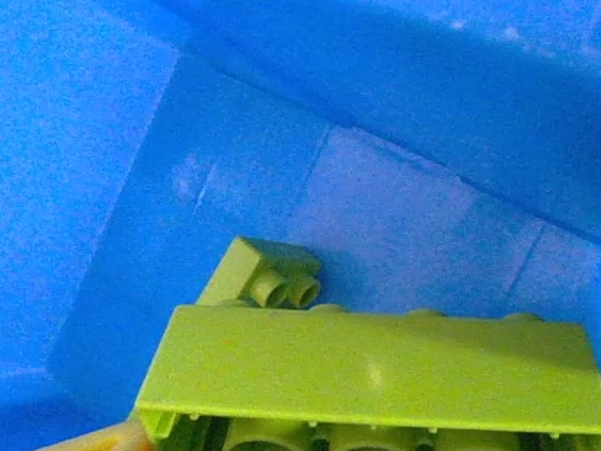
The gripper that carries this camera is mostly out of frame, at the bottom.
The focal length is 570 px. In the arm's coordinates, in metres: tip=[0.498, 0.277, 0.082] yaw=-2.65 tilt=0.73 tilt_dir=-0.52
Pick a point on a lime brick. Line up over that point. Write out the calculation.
Lime brick: at (370, 373)
Where the gripper would land: (374, 446)
Error right in the image ~ 0.006 m
Error up in the image ~ 0.013 m
Image right, in the arm's axes = (cos(yaw), sin(yaw)) = (cos(-2.65), sin(-2.65)) = (-0.882, -0.472)
Image up, in the arm's axes = (-sin(yaw), cos(yaw)) = (0.472, -0.882)
Move = error right * image right + error up * image up = 0.006 * (-0.882, -0.472) + 0.013 * (0.472, -0.882) = (0.001, -0.014) m
Goal = tip + move = (0.498, 0.277) + (0.001, -0.014) = (0.499, 0.263) m
Distance to move = sqrt(0.001**2 + (-0.014)**2) = 0.014 m
Lined up before the move (within 0.02 m)? 0.014 < 0.02, so yes
